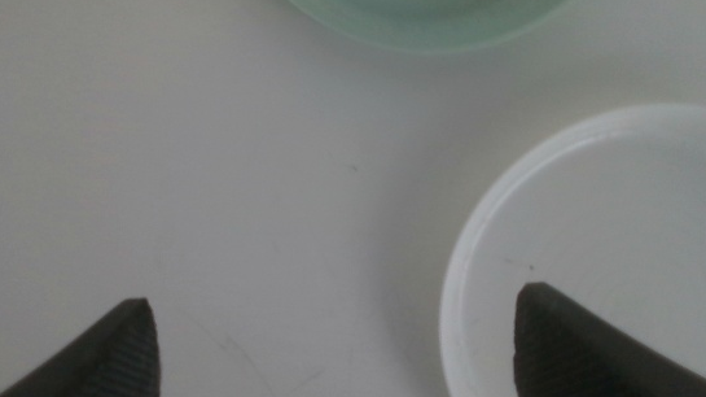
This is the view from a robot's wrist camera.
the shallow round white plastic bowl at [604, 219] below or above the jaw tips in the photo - above
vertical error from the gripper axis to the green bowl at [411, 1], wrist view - 5.5 centimetres up
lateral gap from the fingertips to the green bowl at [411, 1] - 3.5 centimetres right
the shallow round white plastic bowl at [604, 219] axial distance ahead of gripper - 12.4 centimetres
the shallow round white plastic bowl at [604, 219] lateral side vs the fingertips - right
